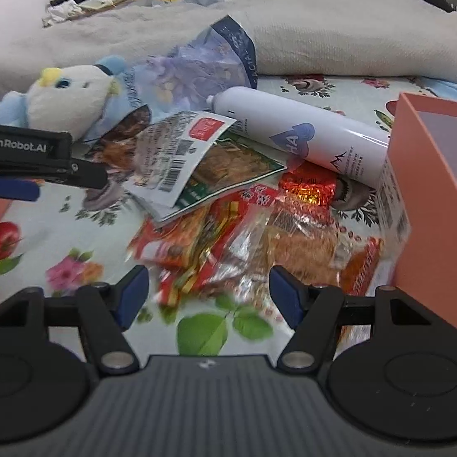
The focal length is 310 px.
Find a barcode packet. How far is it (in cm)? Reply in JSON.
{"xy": [172, 146], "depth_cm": 30.2}
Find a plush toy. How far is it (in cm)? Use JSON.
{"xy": [66, 99], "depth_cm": 33.7}
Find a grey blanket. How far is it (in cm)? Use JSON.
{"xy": [324, 26], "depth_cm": 46.2}
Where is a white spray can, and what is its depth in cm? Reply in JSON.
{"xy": [352, 148], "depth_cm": 26.5}
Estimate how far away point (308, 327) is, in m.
0.068
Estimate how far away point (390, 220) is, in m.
0.218
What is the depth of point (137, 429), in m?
0.038
